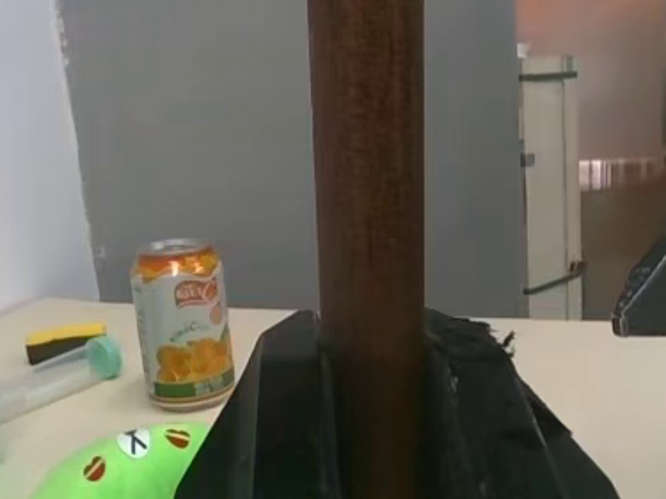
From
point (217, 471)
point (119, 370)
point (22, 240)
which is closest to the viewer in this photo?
point (217, 471)

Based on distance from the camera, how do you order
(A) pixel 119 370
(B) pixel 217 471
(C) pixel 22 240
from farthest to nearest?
(C) pixel 22 240, (A) pixel 119 370, (B) pixel 217 471

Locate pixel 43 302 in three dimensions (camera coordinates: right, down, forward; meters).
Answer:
(-0.341, 0.063, 0.810)

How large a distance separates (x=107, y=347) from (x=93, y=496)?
26.3 cm

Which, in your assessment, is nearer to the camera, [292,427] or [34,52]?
[292,427]

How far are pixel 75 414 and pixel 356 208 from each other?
1.516ft

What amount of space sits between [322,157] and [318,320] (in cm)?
1.9

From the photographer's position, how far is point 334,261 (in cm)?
7.9

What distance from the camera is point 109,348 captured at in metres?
0.554

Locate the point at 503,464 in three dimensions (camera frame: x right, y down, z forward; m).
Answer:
(0.015, 0.020, 0.064)

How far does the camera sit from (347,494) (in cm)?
8.3

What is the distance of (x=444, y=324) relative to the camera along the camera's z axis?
8.7 cm

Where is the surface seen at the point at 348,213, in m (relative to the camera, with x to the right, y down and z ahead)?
(0.002, -0.004, 0.077)

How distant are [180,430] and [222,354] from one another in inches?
5.96

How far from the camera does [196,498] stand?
0.063 metres

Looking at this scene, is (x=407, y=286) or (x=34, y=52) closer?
(x=407, y=286)

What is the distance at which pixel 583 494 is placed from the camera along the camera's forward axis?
6.3 centimetres

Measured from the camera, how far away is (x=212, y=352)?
483 millimetres

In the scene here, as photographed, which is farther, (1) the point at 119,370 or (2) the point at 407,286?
(1) the point at 119,370

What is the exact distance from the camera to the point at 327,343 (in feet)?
0.267

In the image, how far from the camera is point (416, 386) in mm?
81

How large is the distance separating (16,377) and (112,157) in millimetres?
430

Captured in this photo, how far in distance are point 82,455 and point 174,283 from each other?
16.2cm
